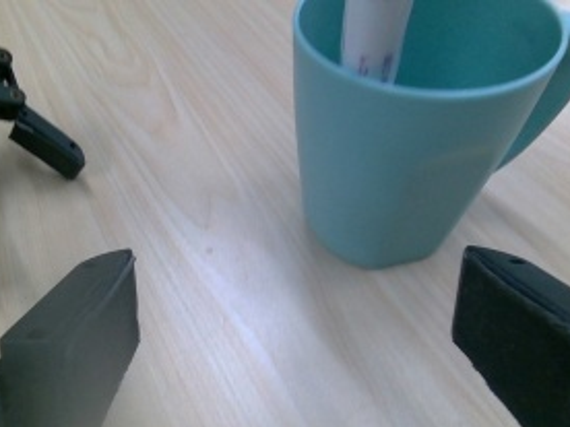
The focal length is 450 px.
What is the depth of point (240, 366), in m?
0.184
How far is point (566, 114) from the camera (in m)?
0.269
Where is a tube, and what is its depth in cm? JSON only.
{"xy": [374, 36], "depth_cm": 12.4}
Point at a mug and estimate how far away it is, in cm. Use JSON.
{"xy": [420, 145], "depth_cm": 13.9}
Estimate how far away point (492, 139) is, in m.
0.140
